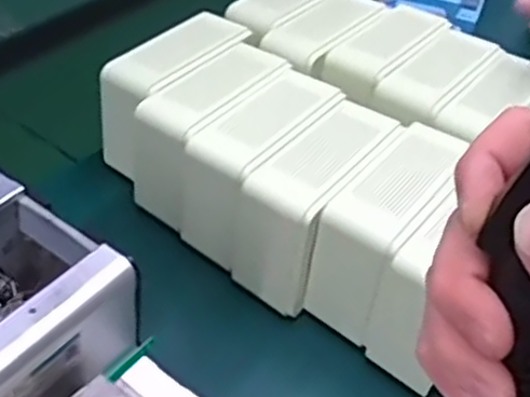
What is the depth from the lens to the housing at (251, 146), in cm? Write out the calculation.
Opposite edges: (298, 72), (184, 241)
Real size across the line of sight ~ 15.8 cm
Apparent size = sqrt((298 - 184)**2 + (241 - 72)**2) = 204 px
Focal length ~ 750 px
Distance from the camera = focal length * real size / apparent size = 750 * 15.8 / 204 = 58.1 cm
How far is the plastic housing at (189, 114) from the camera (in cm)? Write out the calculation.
Opposite edges: (247, 44), (141, 207)
Real size across the line of sight ~ 15.9 cm
Apparent size = sqrt((247 - 141)**2 + (207 - 44)**2) = 194 px
Distance from the camera = focal length * real size / apparent size = 750 * 15.9 / 194 = 61.5 cm
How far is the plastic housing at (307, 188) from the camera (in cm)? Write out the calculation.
Opposite edges: (351, 102), (250, 292)
Real size across the line of sight ~ 15.9 cm
Apparent size = sqrt((351 - 250)**2 + (292 - 102)**2) = 215 px
Distance from the camera = focal length * real size / apparent size = 750 * 15.9 / 215 = 55.5 cm
